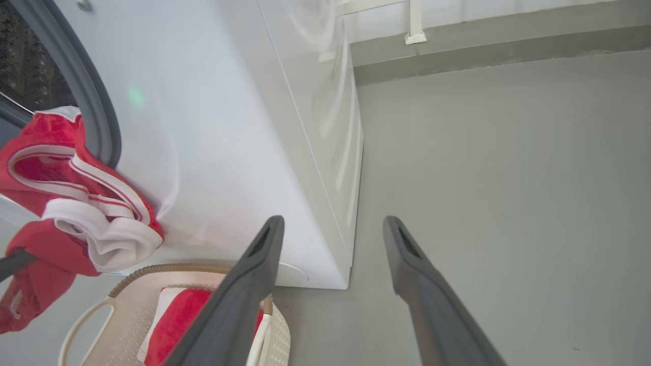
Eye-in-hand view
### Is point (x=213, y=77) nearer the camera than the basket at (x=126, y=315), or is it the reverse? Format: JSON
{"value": "point (x=213, y=77)"}

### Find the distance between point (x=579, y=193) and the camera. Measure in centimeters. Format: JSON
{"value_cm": 43.5}

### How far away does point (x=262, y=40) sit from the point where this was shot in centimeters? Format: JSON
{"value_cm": 17.1}

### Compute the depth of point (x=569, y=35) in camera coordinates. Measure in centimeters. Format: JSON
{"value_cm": 68.3}

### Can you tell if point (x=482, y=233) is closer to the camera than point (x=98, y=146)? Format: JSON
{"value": false}

